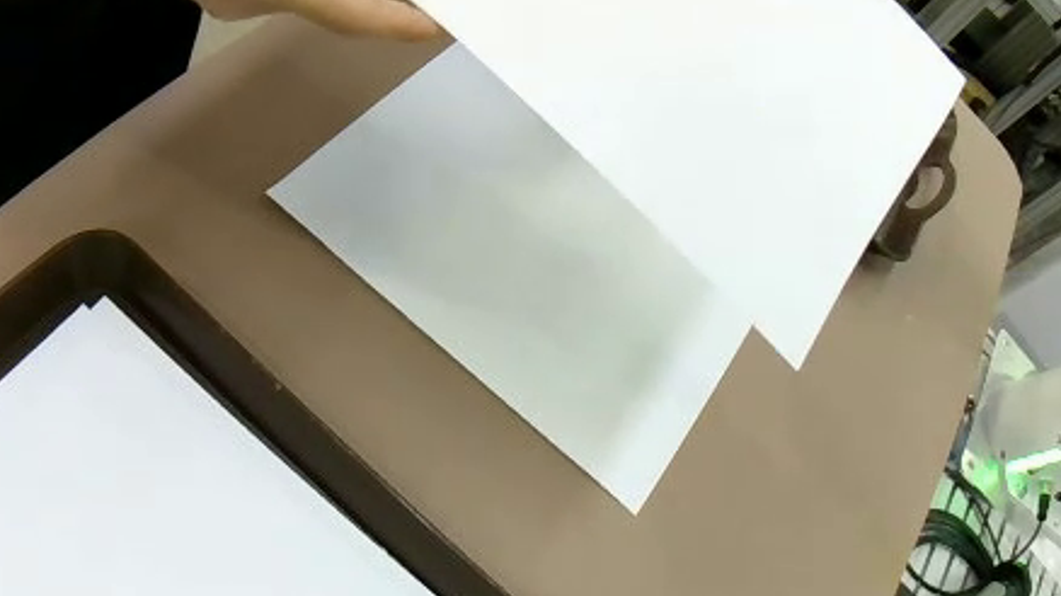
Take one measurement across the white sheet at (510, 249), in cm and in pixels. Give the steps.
True size ≈ 29.4 cm
Opposite edges: (361, 116), (696, 417)
Apparent size = √((696 - 361)² + (417 - 116)²) = 450 px
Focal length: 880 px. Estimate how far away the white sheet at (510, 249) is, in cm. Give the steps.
Distance = focal length · true size / apparent size = 880 · 29.4 / 450 = 57.5 cm
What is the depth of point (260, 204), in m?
0.502
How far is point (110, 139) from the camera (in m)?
0.483
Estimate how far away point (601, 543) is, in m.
0.501
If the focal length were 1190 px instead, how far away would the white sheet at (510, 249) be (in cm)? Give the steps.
Distance = focal length · true size / apparent size = 1190 · 29.4 / 450 = 77.7 cm
